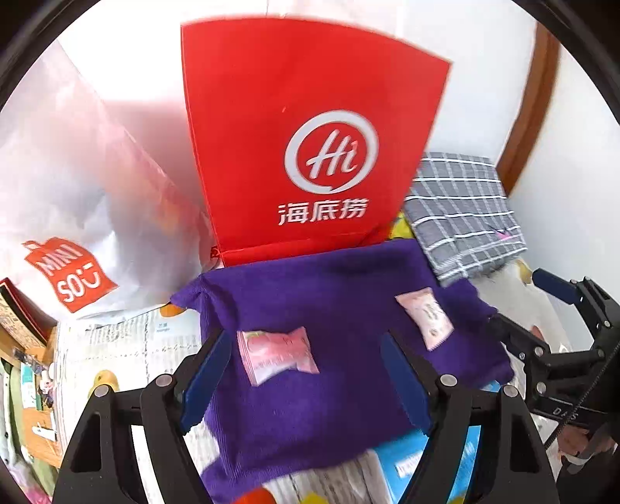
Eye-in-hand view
Checking: how far is the spot at pixel (x=134, y=278) from my camera right now, in centimetres? Answer in JSON.

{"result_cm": 17.9}

I wonder if the spot at pixel (x=163, y=254) is further away from the camera than the spot at pixel (x=203, y=389). Answer in JSON.

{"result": true}

Please estimate how far the spot at pixel (x=134, y=278) lies from the spot at pixel (x=369, y=299). In centimetres, please. Answer in JSON.

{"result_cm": 25.9}

If you stretched a string from the spot at pixel (x=163, y=254) straight to the spot at pixel (x=113, y=301), how long would it be, in centimetres? Answer in JSON.

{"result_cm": 7.6}

